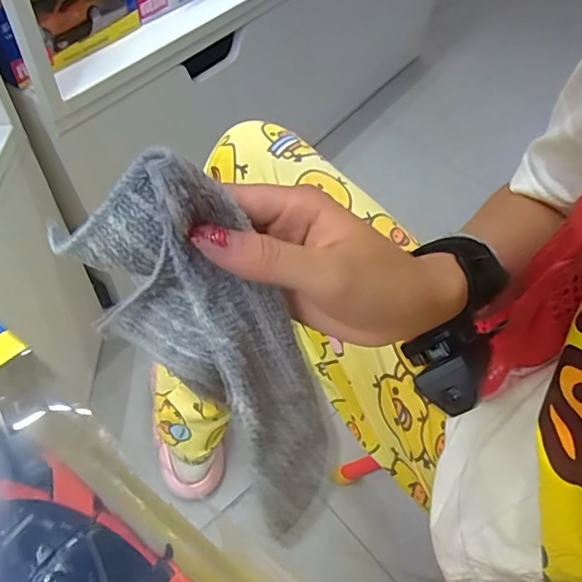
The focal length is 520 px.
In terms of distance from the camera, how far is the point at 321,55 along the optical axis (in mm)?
1192

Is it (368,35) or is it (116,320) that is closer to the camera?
(116,320)

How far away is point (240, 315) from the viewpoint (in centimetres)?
23.4

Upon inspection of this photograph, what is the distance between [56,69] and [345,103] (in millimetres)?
853

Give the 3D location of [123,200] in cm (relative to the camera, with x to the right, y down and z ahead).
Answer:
(-6.5, -3.5, 20.0)

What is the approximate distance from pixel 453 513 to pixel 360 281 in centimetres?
26.8

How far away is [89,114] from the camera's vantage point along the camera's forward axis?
0.709 metres

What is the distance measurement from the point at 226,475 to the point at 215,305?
0.660 meters

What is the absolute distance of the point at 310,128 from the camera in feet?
4.339

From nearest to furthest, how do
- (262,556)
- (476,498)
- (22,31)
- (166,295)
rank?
(166,295) < (476,498) < (22,31) < (262,556)

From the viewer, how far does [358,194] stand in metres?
0.527

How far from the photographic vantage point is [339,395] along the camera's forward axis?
0.527 metres

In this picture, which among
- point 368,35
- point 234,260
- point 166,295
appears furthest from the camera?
point 368,35

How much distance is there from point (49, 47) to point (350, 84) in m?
0.841

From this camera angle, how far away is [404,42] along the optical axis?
1.570 metres

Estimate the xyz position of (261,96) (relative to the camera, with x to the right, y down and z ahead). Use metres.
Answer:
(-0.062, -0.400, 1.063)

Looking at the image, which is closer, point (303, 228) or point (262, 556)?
point (303, 228)

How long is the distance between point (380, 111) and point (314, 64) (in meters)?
0.335

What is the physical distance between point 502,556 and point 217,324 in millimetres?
290

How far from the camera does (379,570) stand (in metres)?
0.746

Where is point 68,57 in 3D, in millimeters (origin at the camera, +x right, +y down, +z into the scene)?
(-306, -320, 707)

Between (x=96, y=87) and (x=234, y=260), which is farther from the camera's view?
(x=96, y=87)

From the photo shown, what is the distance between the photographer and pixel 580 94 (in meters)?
0.314
